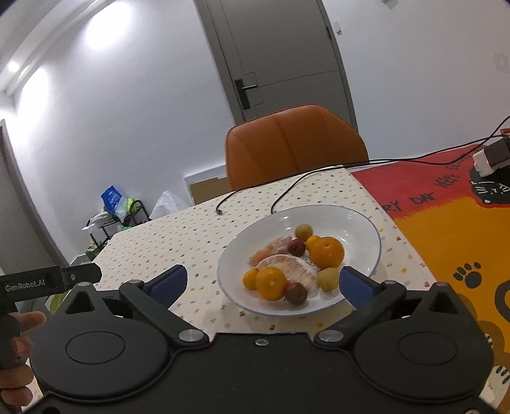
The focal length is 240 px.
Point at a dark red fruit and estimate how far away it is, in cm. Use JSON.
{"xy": [296, 294], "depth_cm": 24.0}
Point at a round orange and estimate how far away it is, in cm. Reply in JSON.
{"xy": [271, 282], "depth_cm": 25.2}
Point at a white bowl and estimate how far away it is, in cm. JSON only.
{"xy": [346, 224], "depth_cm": 31.6}
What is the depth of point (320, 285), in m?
0.250
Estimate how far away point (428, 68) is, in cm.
61.3
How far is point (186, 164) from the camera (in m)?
1.745
